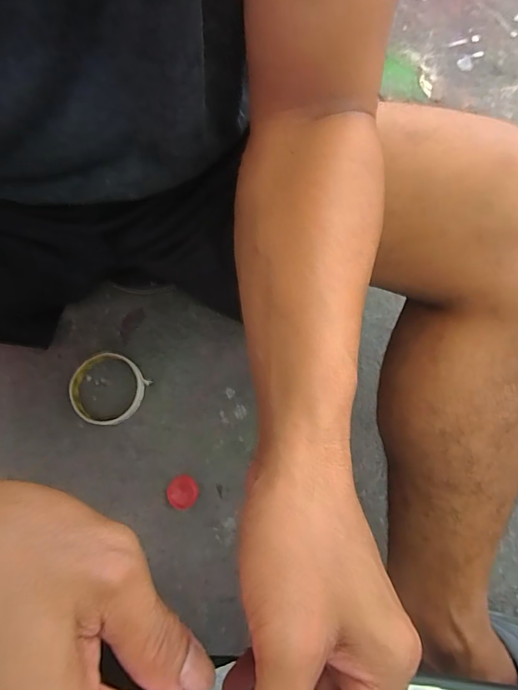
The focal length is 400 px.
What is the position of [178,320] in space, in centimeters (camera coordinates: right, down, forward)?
(-10.2, -3.1, 51.2)

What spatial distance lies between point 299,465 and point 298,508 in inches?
0.71

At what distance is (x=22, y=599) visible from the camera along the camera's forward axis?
12.3cm

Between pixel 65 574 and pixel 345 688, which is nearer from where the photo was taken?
pixel 65 574

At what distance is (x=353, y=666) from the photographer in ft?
0.498

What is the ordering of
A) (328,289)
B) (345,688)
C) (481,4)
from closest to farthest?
(345,688)
(328,289)
(481,4)

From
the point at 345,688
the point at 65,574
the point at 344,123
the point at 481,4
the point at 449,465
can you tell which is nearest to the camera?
the point at 65,574

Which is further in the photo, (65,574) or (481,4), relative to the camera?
(481,4)

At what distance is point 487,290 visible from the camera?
271 millimetres

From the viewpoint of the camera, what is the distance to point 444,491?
0.310 metres

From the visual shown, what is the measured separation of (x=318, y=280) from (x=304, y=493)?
103 millimetres

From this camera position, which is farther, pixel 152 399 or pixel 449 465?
pixel 152 399

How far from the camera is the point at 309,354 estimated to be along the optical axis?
0.191 meters

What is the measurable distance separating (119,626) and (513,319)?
28.2 centimetres

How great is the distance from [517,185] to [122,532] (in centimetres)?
28.2

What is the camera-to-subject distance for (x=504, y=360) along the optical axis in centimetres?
28.2

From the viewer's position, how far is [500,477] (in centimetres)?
30.5

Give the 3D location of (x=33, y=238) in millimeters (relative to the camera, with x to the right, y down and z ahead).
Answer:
(-207, -98, 369)

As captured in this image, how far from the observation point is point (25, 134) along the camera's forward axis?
0.838 feet

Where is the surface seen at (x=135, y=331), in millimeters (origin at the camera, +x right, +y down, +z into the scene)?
(-156, -16, 507)

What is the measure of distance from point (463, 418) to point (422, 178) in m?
0.172

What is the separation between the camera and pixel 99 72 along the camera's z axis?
0.234 metres

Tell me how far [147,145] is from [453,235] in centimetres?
21.9
